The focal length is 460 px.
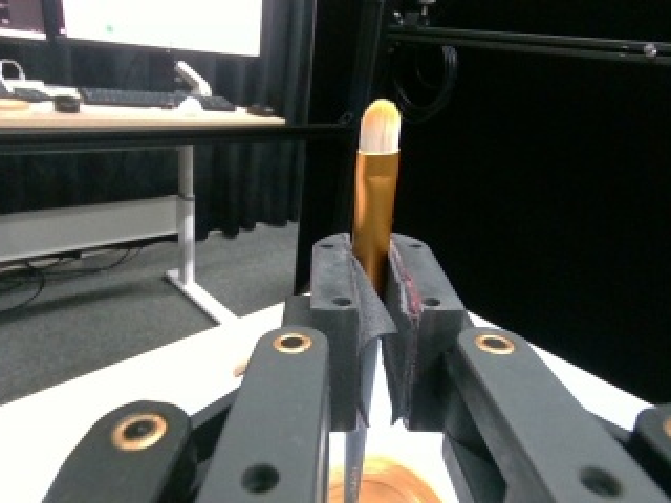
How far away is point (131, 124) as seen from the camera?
3.257ft

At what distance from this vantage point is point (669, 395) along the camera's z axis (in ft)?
3.31

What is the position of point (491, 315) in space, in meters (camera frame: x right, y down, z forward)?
(0.436, 0.179, 1.286)

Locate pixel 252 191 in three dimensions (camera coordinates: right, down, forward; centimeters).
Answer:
(-43.4, -31.2, 237.0)

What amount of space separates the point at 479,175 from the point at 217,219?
1473mm

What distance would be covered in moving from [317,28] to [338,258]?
1265 mm

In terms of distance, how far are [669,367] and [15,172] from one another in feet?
6.11

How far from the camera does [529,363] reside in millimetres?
67

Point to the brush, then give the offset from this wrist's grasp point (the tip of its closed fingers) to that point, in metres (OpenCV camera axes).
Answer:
(376,198), offset (0.003, -0.019, -0.015)

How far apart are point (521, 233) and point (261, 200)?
1.61 m

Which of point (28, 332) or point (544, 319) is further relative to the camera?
point (28, 332)

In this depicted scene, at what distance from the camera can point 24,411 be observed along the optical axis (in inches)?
13.57

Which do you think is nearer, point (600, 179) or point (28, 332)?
point (600, 179)

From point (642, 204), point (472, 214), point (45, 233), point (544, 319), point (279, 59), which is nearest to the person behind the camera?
point (642, 204)

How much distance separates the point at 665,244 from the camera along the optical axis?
965 mm

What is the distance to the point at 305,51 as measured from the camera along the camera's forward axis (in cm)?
226.0

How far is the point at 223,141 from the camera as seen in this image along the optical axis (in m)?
1.12

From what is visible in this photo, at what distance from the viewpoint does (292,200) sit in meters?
2.65
